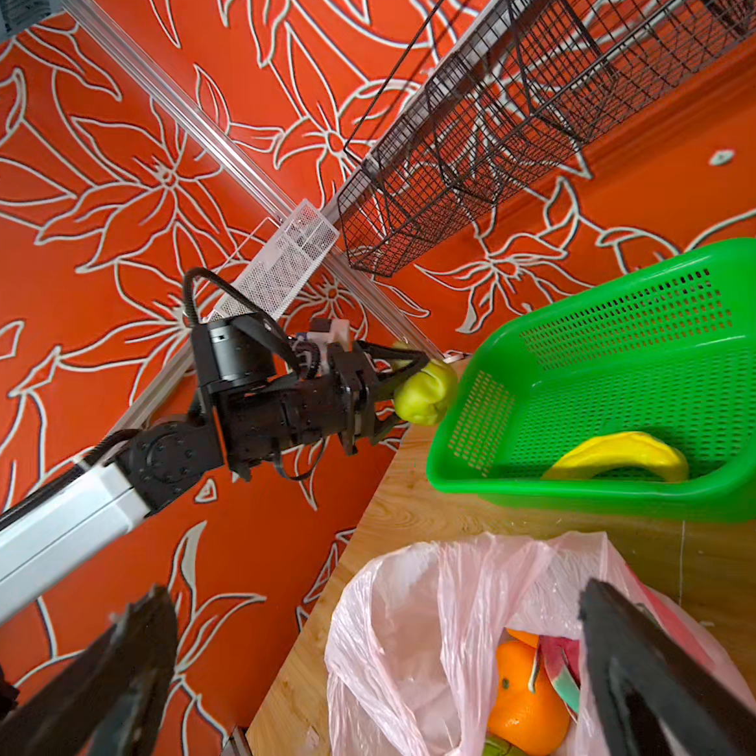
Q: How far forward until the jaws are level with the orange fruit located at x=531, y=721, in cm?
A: 11.8
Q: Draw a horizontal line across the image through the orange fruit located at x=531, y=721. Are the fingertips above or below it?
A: Above.
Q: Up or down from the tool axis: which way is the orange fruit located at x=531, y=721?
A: down
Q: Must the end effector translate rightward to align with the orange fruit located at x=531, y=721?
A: Yes.
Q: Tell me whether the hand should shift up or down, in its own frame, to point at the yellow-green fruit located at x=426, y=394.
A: down
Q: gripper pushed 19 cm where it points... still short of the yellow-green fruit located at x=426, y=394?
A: Yes.
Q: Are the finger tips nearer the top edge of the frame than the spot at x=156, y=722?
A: Yes.
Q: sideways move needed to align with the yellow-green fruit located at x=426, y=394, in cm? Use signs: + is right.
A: 5.4
